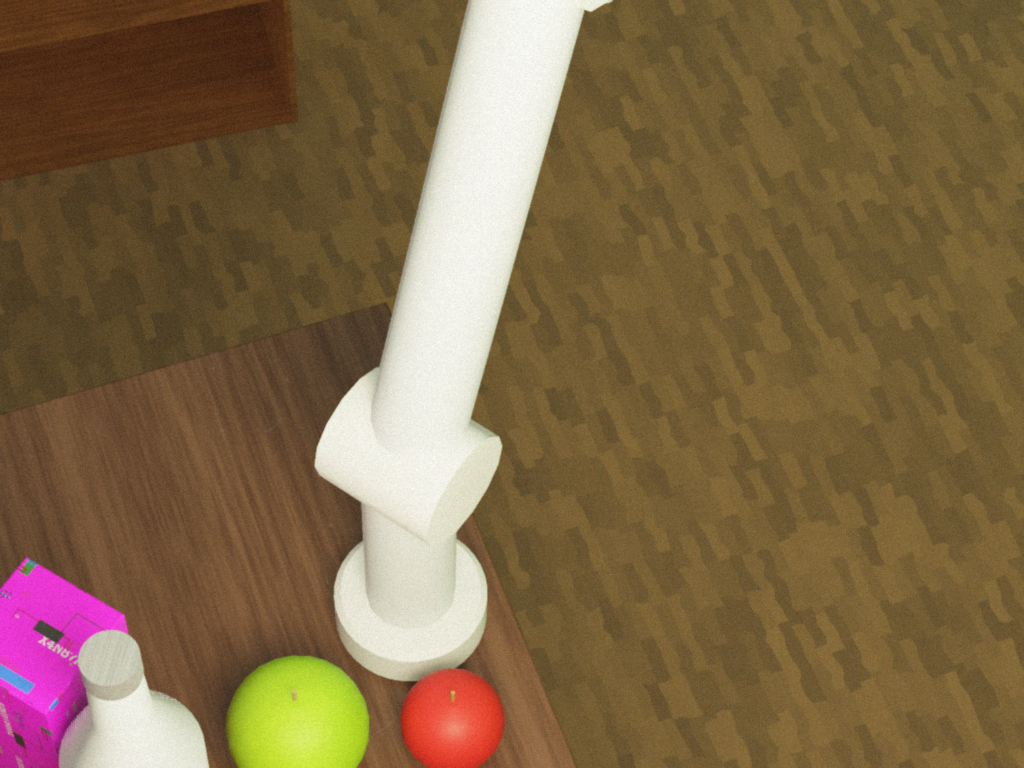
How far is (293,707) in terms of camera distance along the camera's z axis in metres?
1.513

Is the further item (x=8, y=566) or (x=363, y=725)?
(x=8, y=566)

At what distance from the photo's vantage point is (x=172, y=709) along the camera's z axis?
136.3 centimetres

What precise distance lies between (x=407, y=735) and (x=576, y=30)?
481mm

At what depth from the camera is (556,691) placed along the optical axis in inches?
95.58

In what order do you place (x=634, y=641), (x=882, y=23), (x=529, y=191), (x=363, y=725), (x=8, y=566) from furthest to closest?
(x=882, y=23) → (x=634, y=641) → (x=8, y=566) → (x=363, y=725) → (x=529, y=191)

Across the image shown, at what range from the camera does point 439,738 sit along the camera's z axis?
153.6 cm

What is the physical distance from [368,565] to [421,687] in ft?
0.257

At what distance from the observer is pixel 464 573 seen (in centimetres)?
161.0

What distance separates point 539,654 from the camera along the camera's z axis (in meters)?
2.447

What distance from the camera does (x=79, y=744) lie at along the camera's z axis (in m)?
1.347

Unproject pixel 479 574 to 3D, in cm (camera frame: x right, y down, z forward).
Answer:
(-2.0, 11.6, 161.0)

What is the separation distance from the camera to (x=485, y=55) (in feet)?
4.126

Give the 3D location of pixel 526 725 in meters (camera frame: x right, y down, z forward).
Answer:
(0.009, 0.206, 1.596)

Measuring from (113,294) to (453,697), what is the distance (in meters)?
1.201

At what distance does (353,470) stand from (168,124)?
137.4 centimetres

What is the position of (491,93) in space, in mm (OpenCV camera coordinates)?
(-10, -139, 1268)

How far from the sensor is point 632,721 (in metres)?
2.414

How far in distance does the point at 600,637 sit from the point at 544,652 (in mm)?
55

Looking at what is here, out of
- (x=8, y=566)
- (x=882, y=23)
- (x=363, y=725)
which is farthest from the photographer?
(x=882, y=23)

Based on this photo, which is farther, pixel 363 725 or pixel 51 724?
pixel 363 725

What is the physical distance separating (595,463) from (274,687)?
106.2cm

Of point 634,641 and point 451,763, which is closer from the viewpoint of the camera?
point 451,763
